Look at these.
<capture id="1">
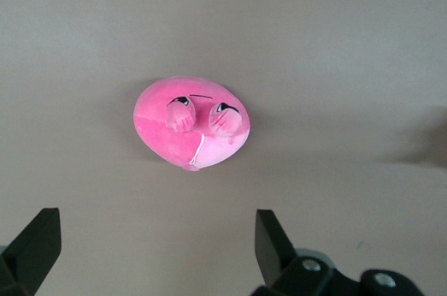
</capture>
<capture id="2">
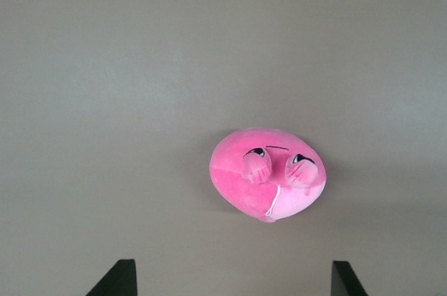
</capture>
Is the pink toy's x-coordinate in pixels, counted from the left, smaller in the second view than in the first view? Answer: no
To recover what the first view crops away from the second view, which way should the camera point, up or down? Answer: up
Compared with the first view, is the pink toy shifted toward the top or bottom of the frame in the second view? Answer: bottom
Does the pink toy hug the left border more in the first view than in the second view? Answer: yes
